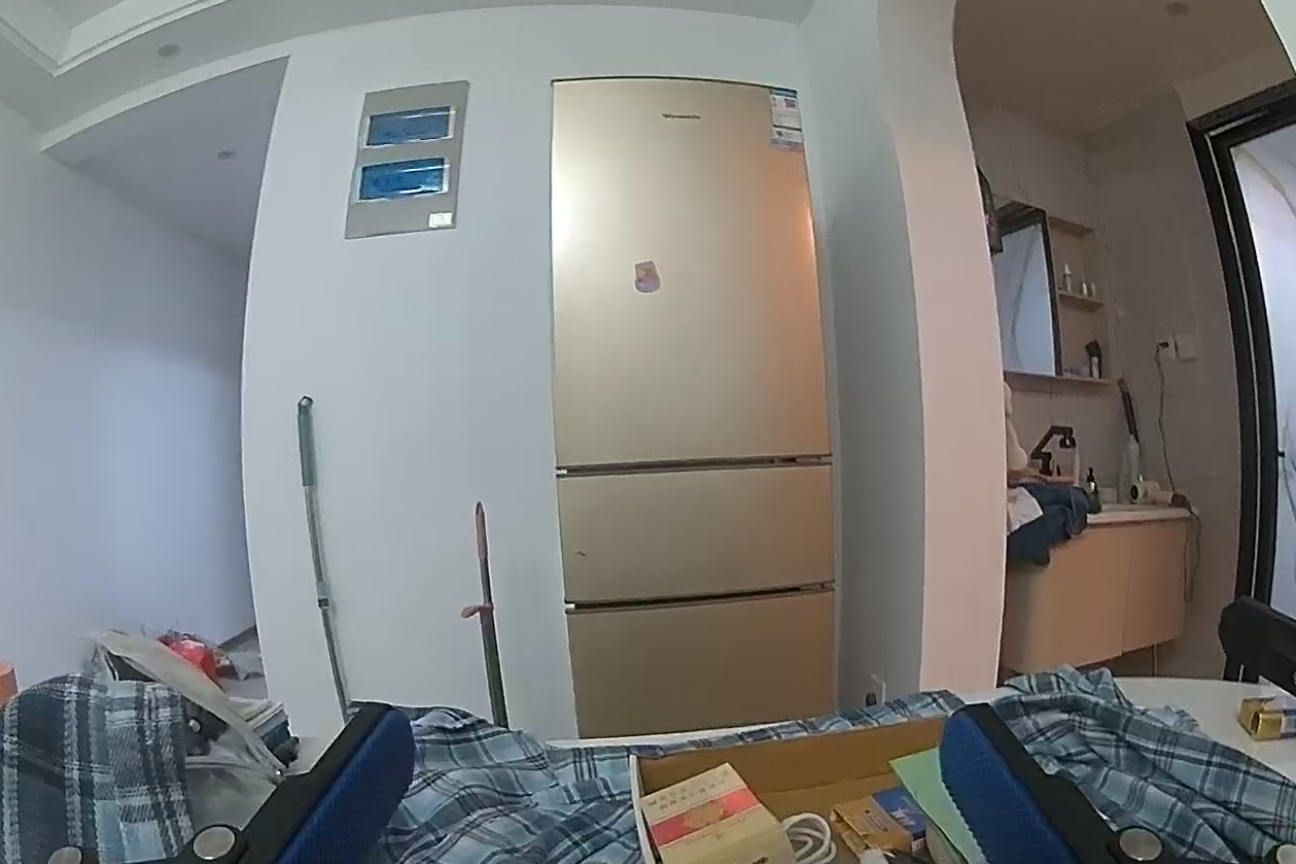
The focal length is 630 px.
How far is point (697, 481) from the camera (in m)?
1.160
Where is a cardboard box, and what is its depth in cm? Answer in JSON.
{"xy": [808, 773], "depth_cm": 41.5}
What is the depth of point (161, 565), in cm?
234.6
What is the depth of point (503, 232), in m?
1.540
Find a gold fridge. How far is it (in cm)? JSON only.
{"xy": [688, 313], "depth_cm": 113.4}
